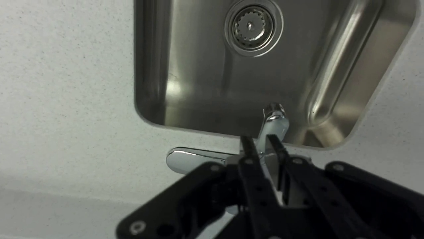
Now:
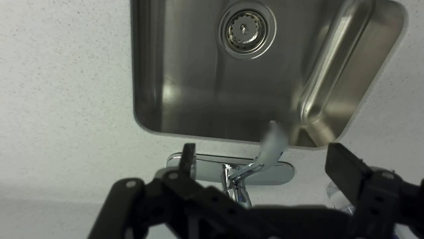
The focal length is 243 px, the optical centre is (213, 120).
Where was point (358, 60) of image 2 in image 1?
[368, 57]
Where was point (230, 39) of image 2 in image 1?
[236, 36]
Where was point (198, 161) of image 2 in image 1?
[199, 156]
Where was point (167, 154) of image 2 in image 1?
[167, 148]
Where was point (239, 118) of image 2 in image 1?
[244, 117]
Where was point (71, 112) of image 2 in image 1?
[72, 99]
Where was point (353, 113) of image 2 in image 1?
[362, 111]
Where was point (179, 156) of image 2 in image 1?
[179, 150]
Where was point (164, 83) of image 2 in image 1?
[168, 78]
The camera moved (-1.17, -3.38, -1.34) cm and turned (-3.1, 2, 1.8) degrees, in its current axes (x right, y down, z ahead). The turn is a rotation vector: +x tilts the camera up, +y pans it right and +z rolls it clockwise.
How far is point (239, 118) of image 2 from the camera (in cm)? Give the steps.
Same point in image 1: (244, 117)
Lens distortion: small
Corrected for the turn = (244, 117) rotated by (3.1, -2, -1.8) degrees = (235, 103)
Shift in y = 103 - 118 = -15 px
Pixels from centre = 103 - 120 = -17 px
Depth = (focal length * move down - pixels from centre * move ahead) / shift = (243 * (-3.38) - (-17) * (-1.34)) / (-15) = (-821.34 - 22.78) / (-15) = -844.12 / (-15) = 56.3 cm
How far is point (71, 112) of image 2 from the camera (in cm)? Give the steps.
Same point in image 1: (72, 99)
Lens distortion: small
Corrected for the turn = (72, 99) rotated by (3.1, -2, -1.8) degrees = (59, 90)
Shift in y = 90 - 112 = -22 px
Pixels from centre = 90 - 120 = -30 px
Depth = (focal length * move down - pixels from centre * move ahead) / shift = (243 * (-3.38) - (-30) * (-1.34)) / (-22) = (-821.34 - 40.2) / (-22) = -861.54 / (-22) = 39.2 cm
